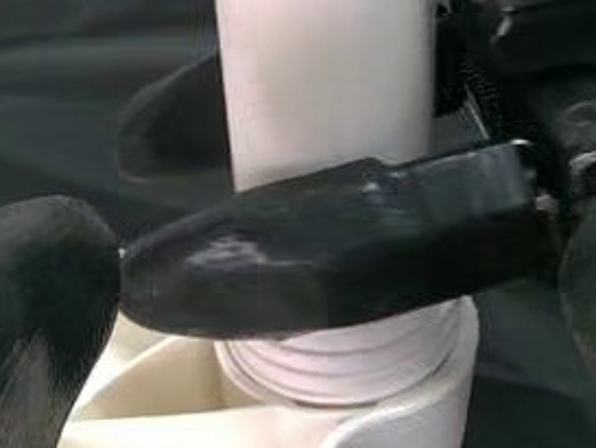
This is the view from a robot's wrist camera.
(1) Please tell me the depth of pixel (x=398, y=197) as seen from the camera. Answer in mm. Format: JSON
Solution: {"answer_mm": 125}
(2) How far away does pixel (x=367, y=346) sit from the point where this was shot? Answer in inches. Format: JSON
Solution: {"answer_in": 6.1}
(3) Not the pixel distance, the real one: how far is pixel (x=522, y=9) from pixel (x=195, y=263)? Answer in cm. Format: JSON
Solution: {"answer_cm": 6.2}
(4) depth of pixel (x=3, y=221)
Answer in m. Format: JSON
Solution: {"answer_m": 0.088}
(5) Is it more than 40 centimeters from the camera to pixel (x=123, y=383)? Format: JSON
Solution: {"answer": false}
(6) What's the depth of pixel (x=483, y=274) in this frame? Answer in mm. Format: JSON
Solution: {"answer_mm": 129}
